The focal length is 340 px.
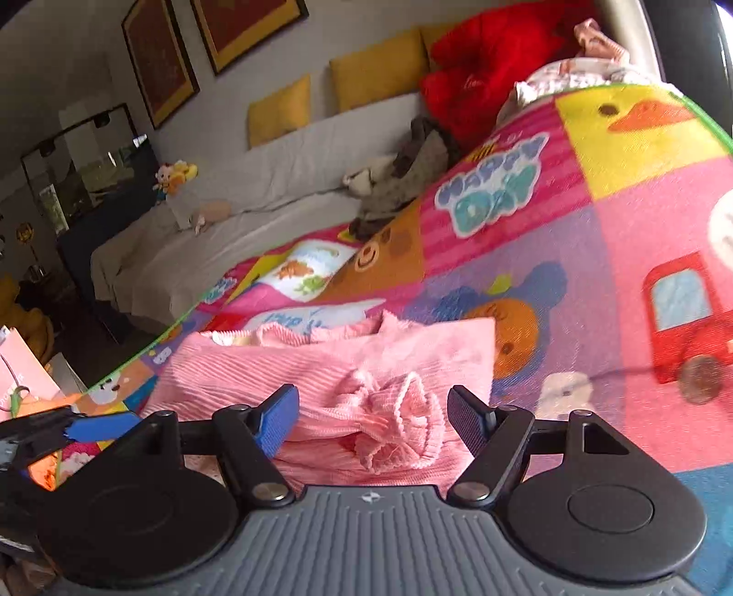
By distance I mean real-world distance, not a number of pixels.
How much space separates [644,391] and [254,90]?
6.120 ft

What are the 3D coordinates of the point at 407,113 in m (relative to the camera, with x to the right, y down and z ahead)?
(0.115, -0.627, 0.963)

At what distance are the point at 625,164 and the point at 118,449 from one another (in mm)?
334

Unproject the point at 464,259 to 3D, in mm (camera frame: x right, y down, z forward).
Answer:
(93, -50, 329)

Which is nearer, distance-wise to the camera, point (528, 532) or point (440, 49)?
point (528, 532)

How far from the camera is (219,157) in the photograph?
1.769 m

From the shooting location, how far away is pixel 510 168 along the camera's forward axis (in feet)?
0.992

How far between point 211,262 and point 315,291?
0.648m

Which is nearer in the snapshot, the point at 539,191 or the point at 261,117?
the point at 539,191

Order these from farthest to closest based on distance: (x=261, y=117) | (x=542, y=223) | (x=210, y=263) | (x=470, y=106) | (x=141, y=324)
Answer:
(x=141, y=324)
(x=261, y=117)
(x=210, y=263)
(x=470, y=106)
(x=542, y=223)

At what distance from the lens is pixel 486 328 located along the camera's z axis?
242 mm

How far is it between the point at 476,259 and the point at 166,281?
4.020 feet

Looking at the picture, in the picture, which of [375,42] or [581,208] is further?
[375,42]

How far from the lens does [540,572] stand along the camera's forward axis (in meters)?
0.035

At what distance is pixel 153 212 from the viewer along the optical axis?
191.2cm

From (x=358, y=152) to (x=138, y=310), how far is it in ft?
4.088

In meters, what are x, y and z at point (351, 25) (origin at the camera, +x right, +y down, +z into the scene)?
(-0.078, -1.136, 1.017)

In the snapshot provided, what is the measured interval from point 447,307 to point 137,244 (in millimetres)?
2221

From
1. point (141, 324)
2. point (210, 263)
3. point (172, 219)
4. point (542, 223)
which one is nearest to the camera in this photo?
point (542, 223)

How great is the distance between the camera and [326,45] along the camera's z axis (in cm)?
111.5

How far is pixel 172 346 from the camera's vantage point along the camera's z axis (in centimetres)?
69.0

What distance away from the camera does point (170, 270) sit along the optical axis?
3.910ft

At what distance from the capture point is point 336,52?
1.121 meters
